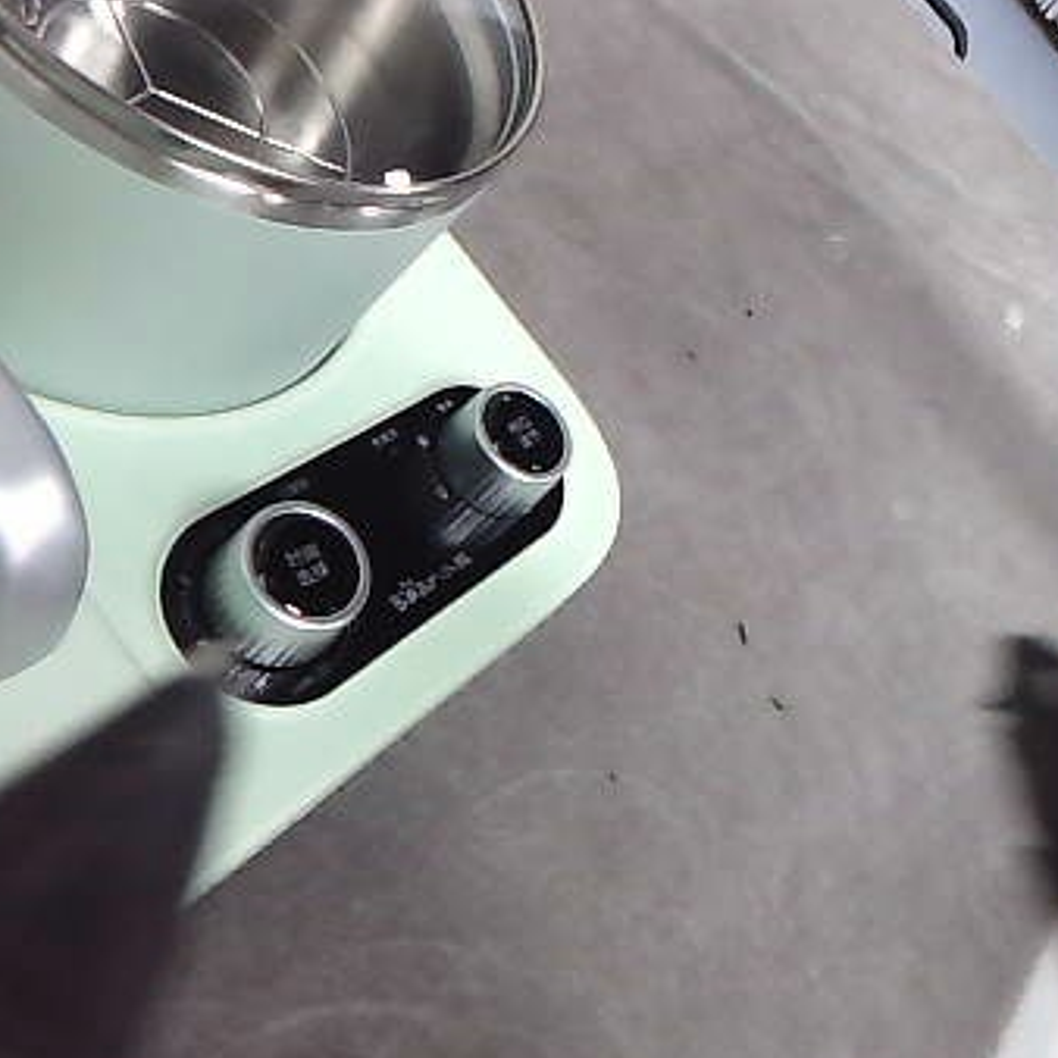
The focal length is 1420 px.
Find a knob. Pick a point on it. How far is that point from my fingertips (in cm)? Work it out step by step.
Where the fingertips would meet: at (633, 686), depth ≈ 12.3 cm
Knob: at (289, 580), depth ≈ 31.7 cm
Ahead = object depth - fingertip depth = 31.7 - 12.3 = 19.4 cm
Right of the fingertips ≈ -7.5 cm
Down from the fingertips ≈ 2.3 cm
Distance = sqrt(ahead^2 + right^2 + down^2) = sqrt(19.4^2 + (-7.5)^2 + 2.3^2) = 20.9 cm
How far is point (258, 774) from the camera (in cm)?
30.6
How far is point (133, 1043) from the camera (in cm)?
10.3
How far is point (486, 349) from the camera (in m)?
0.424
